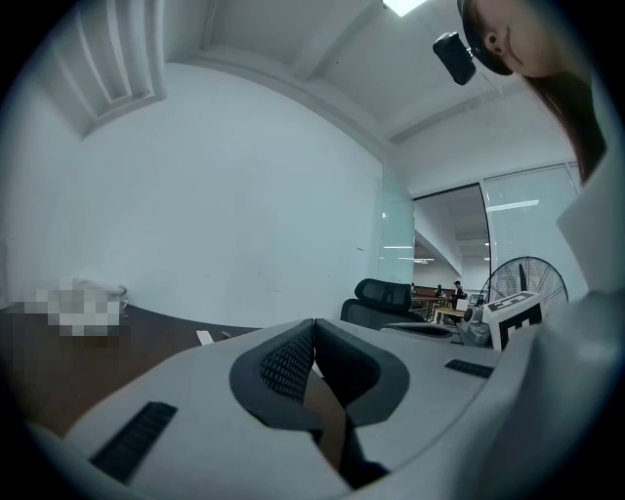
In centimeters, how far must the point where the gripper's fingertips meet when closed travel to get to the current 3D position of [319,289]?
100.1

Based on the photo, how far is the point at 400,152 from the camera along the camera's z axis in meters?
2.329

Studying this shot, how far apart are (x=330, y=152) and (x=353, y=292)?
4.305 ft

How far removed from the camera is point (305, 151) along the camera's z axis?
1.091 meters

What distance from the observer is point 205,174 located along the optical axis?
0.712 m

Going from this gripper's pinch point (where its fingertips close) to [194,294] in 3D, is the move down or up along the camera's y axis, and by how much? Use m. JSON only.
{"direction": "down", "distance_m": 0.189}

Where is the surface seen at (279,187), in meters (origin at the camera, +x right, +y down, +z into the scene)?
(-0.235, -0.435, 0.960)

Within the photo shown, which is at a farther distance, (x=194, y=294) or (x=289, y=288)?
(x=289, y=288)

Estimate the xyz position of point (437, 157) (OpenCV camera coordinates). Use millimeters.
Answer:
(2044, -1535, 1790)

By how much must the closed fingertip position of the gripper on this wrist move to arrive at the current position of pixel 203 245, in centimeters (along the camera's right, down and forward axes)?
(-61.4, -7.7, 59.2)

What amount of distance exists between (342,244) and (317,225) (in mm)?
281

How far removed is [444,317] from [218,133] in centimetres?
560.5

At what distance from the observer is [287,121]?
1.022 m

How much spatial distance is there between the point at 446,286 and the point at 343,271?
607.0 cm

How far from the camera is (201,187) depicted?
70.1cm

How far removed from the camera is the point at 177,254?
625 millimetres

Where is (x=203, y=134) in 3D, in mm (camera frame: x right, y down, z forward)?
(-731, -769, 692)

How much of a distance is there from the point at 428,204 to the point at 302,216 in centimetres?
316.8

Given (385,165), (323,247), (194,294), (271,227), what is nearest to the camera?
(194,294)

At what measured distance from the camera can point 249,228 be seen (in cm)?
84.1

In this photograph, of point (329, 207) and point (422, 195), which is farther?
point (422, 195)

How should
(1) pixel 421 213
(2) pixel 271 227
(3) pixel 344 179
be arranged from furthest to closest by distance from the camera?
(1) pixel 421 213
(3) pixel 344 179
(2) pixel 271 227

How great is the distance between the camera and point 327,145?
123.0 cm

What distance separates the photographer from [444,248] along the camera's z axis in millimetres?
3559

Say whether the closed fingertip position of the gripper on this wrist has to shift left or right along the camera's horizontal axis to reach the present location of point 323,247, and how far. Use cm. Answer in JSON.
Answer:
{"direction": "right", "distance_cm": 6.7}

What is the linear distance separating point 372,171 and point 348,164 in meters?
0.426

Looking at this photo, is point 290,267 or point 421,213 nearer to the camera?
point 290,267
